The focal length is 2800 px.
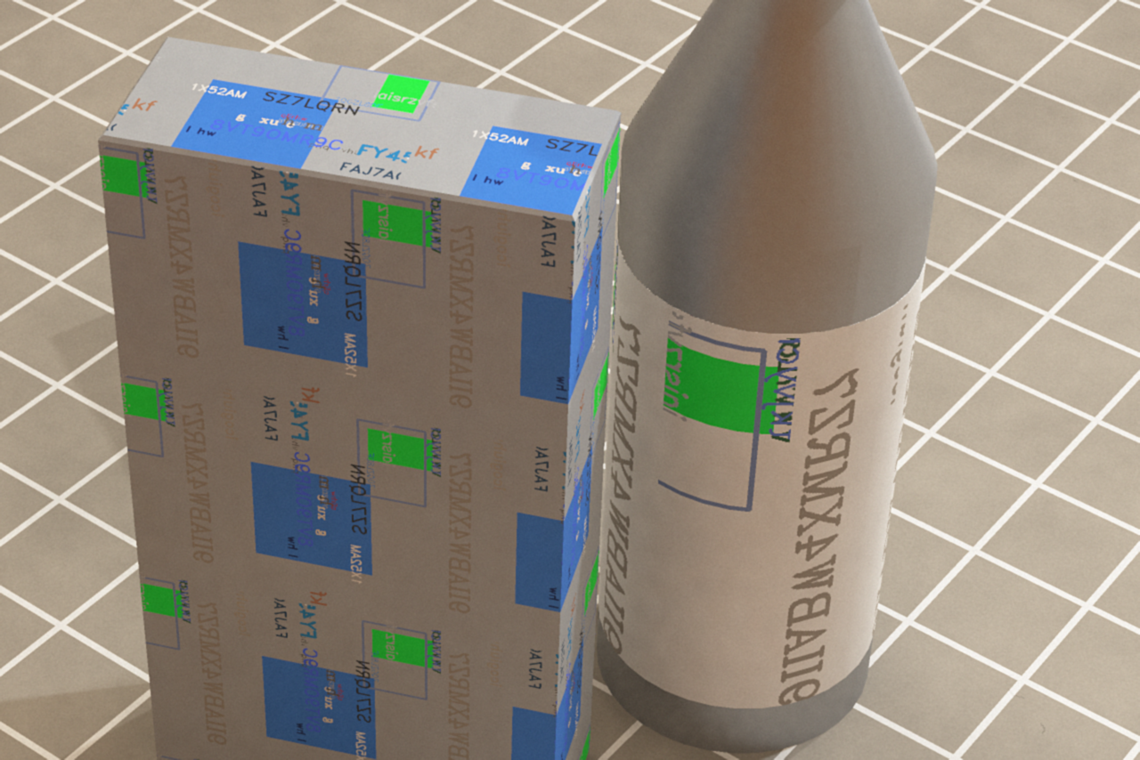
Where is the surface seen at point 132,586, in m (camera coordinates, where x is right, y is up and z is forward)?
(-0.107, -0.050, 0.683)

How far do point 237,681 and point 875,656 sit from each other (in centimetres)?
16.0

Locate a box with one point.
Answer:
[362,406]

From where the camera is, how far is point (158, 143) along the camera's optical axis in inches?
20.43

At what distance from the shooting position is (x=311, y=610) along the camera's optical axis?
0.586 m

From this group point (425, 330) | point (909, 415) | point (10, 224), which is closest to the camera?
point (425, 330)

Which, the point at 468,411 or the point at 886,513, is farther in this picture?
the point at 886,513

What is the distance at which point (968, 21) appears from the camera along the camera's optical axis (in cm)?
89.1

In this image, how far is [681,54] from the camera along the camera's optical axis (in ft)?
1.853

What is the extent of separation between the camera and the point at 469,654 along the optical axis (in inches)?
22.93

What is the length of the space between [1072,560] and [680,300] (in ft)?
0.579

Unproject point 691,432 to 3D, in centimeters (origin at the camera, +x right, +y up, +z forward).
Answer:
(2.6, -1.1, 59.0)

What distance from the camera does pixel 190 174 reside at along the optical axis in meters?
0.520

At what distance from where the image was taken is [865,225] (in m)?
0.557

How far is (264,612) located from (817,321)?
0.431 feet

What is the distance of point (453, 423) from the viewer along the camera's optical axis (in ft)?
1.782

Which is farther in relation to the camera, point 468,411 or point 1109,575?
point 1109,575

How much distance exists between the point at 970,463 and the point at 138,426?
9.89 inches
